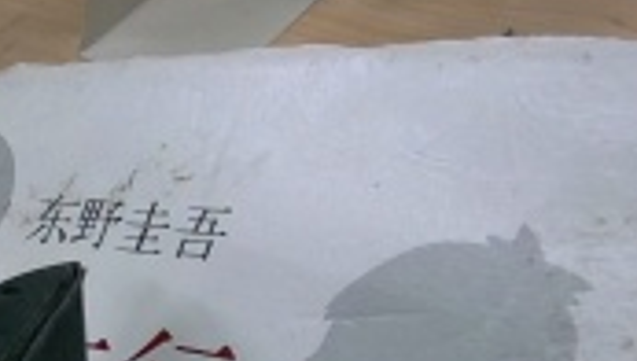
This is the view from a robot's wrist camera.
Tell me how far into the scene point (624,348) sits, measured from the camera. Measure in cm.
7.7 centimeters
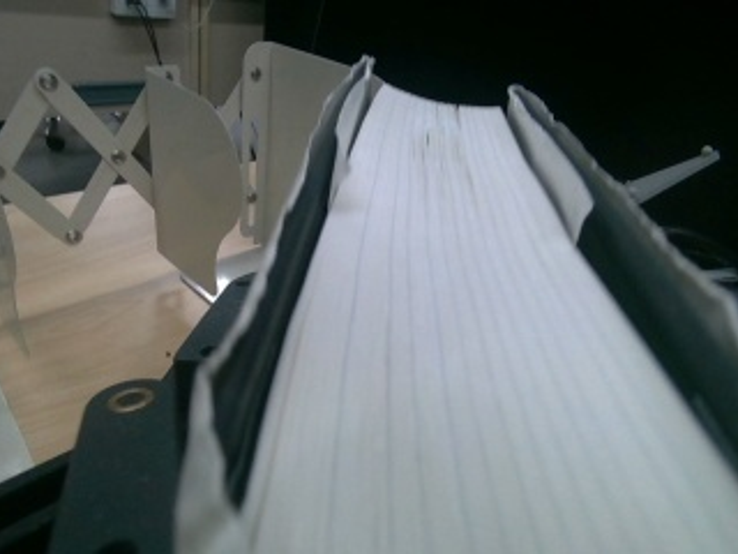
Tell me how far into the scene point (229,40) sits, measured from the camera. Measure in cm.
165.2 centimeters
